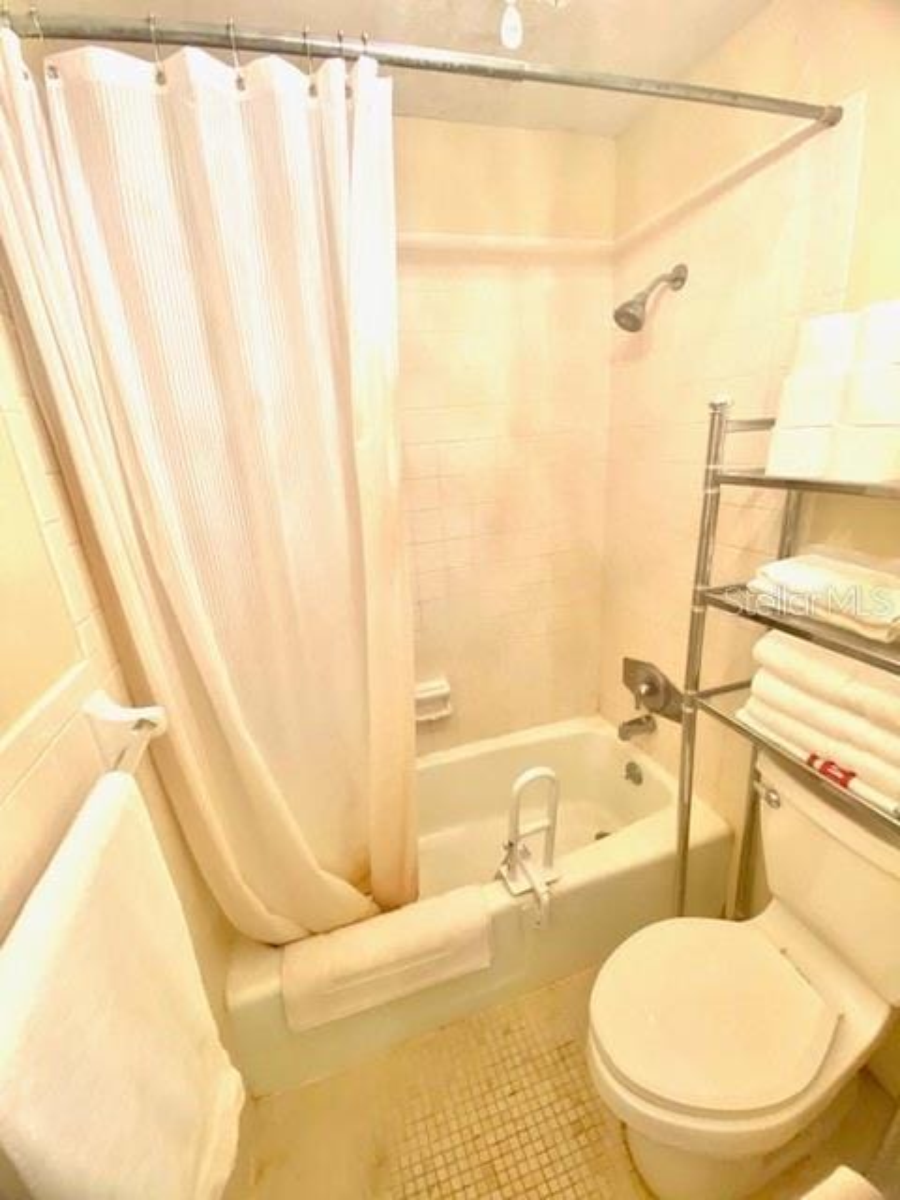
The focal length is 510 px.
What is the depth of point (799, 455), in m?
0.866
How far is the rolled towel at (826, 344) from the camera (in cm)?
82.2
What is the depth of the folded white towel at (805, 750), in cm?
84.1
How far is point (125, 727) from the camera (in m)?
0.749
